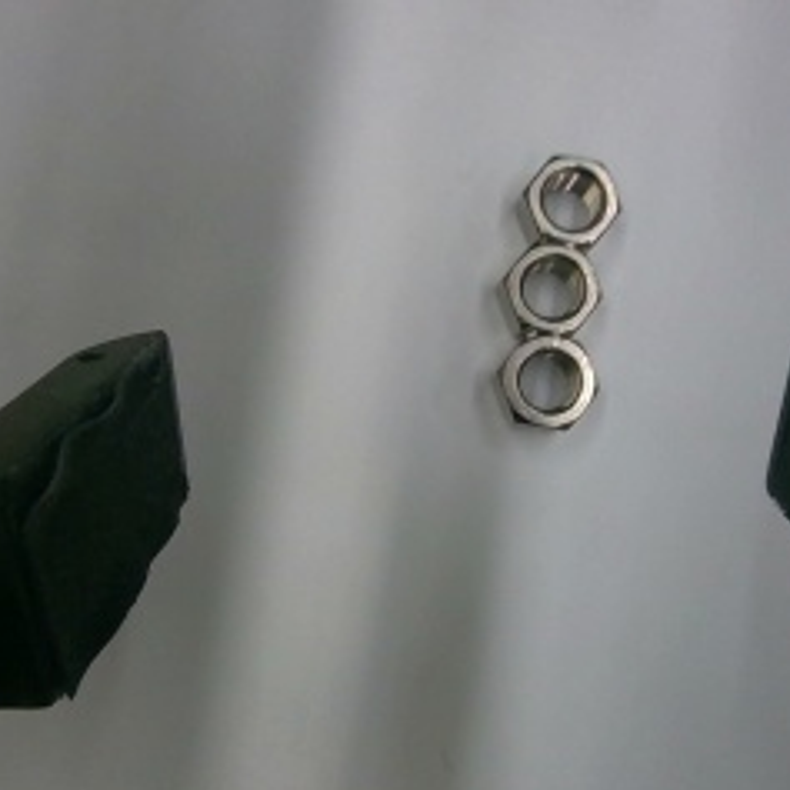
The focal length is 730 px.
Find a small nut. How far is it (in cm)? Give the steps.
Location: (575, 175)
Opposite edges: (525, 203), (618, 203)
Size in the image = 618 - 525 = 93 px
True size ≈ 2.2 cm
Depth = focal length × true size / size in the image = 730 × 2.2 / 93 = 17.3 cm
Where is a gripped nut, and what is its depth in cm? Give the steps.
Location: (558, 418)
Opposite edges: (501, 383), (595, 383)
Size in the image = 595 - 501 = 94 px
True size ≈ 2.2 cm
Depth = focal length × true size / size in the image = 730 × 2.2 / 94 = 17.1 cm
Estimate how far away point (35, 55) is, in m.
0.176
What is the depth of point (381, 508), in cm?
17.5
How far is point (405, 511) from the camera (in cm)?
17.5
